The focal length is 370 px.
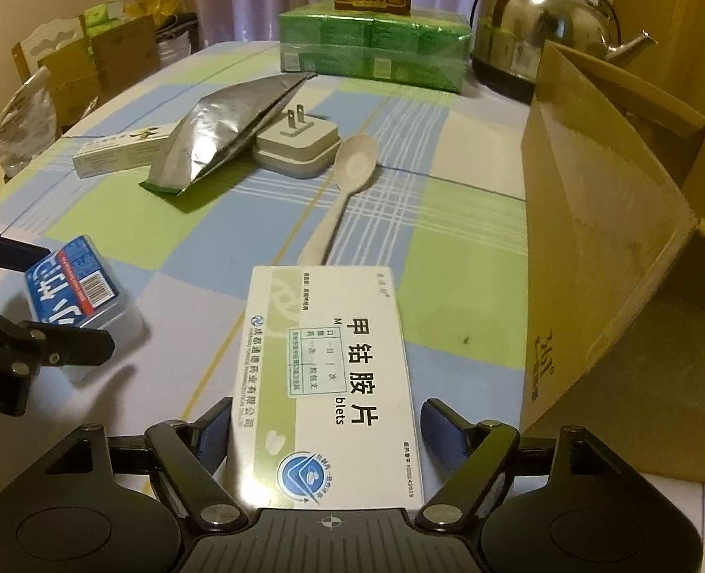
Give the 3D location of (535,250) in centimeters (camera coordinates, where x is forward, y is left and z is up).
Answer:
(23.1, -12.0, 2.5)

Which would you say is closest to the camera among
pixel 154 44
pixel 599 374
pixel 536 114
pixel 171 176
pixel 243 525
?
pixel 243 525

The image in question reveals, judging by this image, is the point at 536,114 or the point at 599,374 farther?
the point at 536,114

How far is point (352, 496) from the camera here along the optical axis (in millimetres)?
107

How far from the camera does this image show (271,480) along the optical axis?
0.108m

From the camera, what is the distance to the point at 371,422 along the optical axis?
126 millimetres

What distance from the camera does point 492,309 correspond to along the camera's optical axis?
21.5 centimetres

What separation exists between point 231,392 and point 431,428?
0.098m

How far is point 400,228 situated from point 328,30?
1.192ft

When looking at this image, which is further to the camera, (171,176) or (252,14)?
(252,14)

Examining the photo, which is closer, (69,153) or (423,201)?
(423,201)

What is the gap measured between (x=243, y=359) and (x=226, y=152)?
0.199 metres

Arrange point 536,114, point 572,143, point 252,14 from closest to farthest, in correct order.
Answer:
point 572,143, point 536,114, point 252,14

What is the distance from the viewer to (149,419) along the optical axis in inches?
6.15

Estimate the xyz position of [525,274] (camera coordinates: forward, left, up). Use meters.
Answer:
(0.237, -0.115, 0.009)

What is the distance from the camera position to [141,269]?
0.223m

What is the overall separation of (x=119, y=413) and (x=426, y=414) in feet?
0.478

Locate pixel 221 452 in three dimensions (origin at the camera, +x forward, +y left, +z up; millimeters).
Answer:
(113, 43, -55)

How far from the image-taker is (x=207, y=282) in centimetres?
21.8

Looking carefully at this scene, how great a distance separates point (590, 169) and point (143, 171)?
35.0cm

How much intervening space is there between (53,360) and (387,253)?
196 millimetres

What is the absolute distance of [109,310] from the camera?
0.162 meters

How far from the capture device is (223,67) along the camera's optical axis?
1.738 ft
